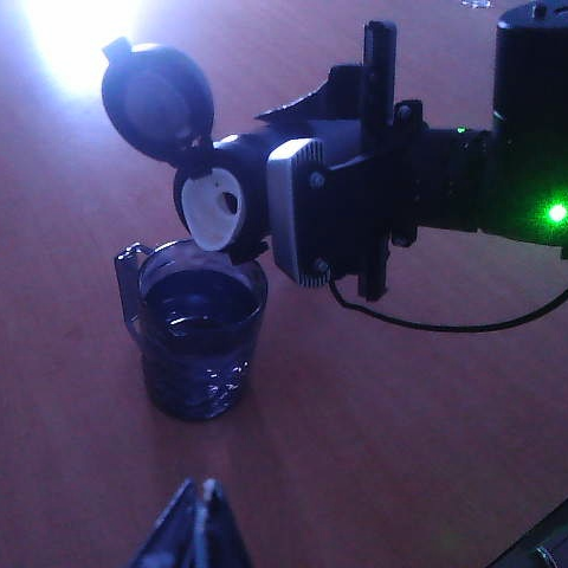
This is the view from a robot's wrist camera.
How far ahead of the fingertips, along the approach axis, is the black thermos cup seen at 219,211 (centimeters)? 21.4
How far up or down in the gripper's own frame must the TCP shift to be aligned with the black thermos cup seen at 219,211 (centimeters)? 2.8 down
